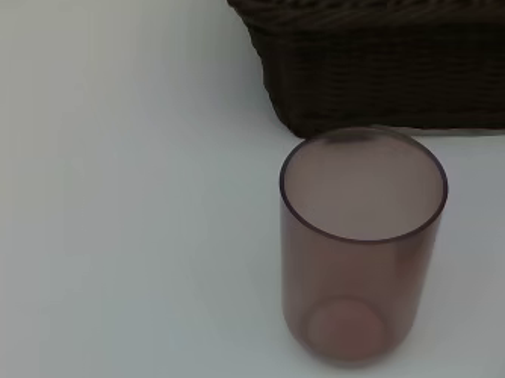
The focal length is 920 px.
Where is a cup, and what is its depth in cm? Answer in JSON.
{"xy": [363, 244], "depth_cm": 36.5}
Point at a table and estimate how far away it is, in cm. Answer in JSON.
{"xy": [55, 340], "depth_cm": 46.2}
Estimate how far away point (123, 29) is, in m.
0.625
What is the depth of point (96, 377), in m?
0.449
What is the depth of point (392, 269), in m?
0.384
